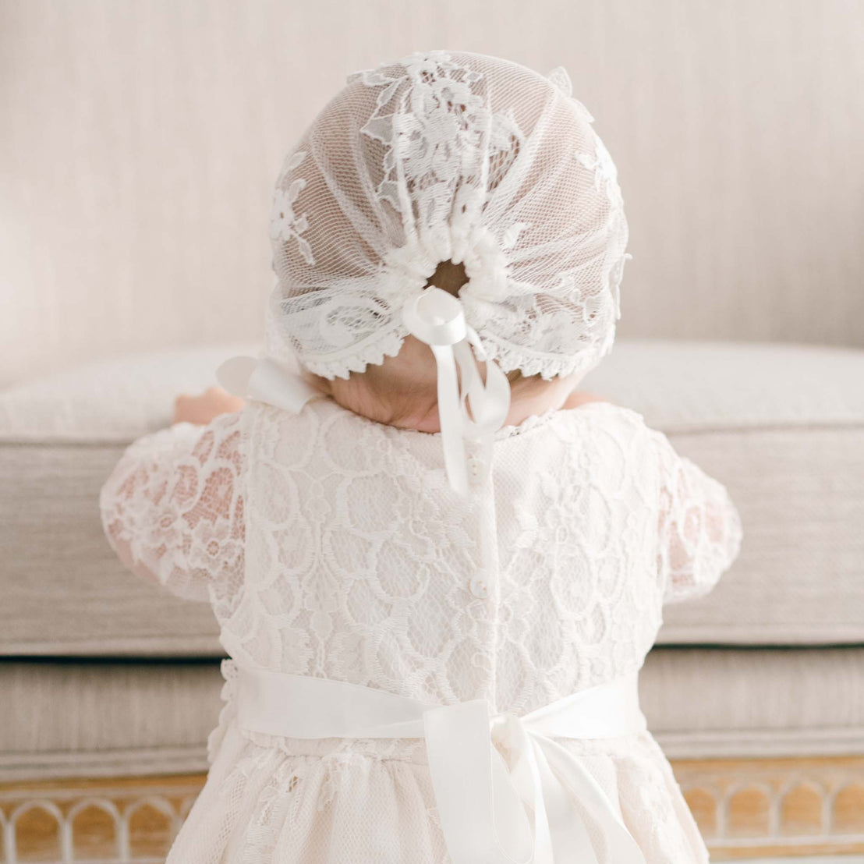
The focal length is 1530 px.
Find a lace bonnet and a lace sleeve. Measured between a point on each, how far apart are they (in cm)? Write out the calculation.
Lace bonnet: at (452, 207), depth: about 61.9 cm
Lace sleeve: at (178, 506), depth: about 70.5 cm
Offset in the image plane: about 17.7 cm
Depth offset = 70.5 - 61.9 = 8.6 cm
Total distance = sqrt(offset in the image plane^2 + depth offset^2) = sqrt(17.7^2 + 8.6^2) = 19.7 cm
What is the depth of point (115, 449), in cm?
79.8
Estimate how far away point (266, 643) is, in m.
0.670
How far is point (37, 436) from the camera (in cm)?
79.1
